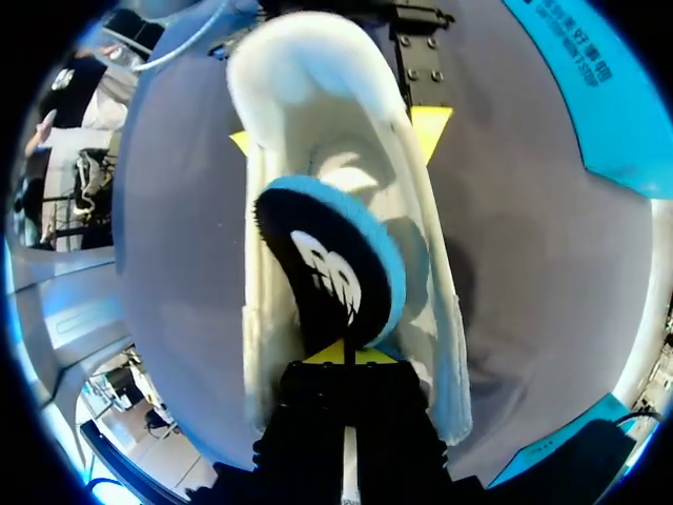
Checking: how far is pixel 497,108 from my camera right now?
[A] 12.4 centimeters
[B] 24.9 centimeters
A

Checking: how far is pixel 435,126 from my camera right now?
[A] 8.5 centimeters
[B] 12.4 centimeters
A

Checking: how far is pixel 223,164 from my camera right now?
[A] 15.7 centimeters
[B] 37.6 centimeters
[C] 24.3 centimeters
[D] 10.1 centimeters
A

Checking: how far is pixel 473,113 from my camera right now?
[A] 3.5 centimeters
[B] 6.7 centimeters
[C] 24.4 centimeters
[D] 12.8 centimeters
D

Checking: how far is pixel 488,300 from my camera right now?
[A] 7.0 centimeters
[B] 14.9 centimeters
B

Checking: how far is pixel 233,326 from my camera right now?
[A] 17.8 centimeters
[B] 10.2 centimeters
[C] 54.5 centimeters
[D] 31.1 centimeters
A

